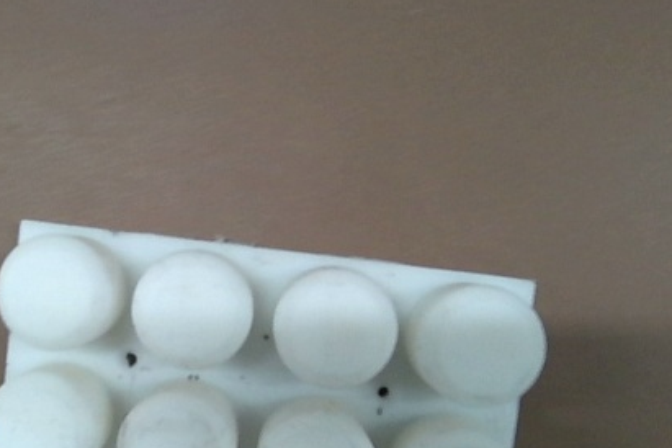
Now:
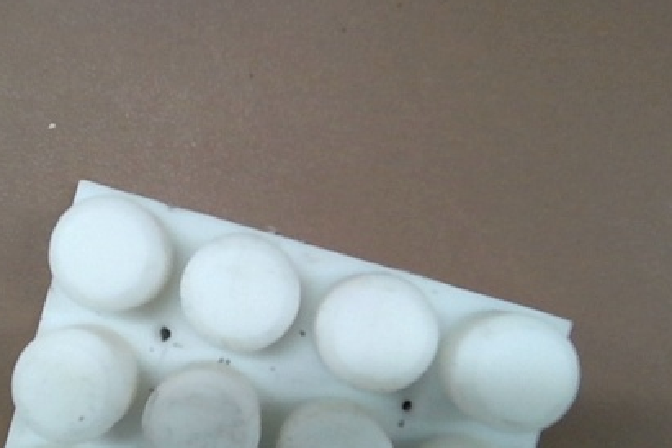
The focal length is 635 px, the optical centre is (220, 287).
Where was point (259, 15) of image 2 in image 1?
out of view
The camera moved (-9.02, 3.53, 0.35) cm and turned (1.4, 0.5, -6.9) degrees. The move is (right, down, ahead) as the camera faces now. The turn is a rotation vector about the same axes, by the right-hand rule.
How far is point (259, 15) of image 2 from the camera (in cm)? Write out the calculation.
Same point in image 1: out of view, so can't triangulate
Depth by eye ~ 16.8 cm
